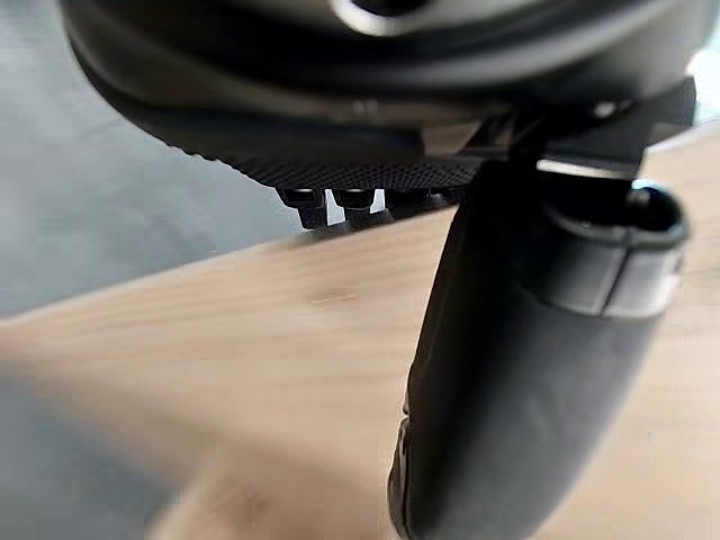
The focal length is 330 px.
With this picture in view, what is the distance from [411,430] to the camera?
7.0 cm

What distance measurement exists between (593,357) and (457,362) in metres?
0.019

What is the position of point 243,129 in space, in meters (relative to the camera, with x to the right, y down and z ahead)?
(-0.019, -0.023, 0.049)

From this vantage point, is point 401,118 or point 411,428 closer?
point 401,118

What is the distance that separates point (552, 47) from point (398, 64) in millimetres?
17

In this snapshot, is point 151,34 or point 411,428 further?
point 411,428

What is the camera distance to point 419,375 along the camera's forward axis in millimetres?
68

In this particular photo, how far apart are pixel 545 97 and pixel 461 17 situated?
0.015 metres

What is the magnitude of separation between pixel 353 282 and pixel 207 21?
12.9 cm

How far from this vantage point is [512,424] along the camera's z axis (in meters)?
0.053

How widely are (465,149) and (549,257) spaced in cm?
2.0

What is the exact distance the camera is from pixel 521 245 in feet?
0.151

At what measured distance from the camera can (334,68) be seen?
0.039 metres

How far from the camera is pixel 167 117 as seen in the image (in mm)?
49

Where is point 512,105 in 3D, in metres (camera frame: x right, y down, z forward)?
(0.018, -0.023, 0.043)

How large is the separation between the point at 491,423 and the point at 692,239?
0.144 meters

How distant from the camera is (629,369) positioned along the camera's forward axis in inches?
2.06

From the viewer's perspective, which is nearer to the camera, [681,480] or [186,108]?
[186,108]

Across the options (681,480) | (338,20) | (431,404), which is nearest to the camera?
(338,20)

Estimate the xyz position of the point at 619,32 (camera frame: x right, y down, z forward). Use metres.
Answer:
(0.027, -0.028, 0.036)

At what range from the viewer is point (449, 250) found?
2.42 inches

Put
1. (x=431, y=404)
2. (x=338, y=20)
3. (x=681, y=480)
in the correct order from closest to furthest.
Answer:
1. (x=338, y=20)
2. (x=431, y=404)
3. (x=681, y=480)

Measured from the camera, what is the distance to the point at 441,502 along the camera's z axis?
6.3 cm
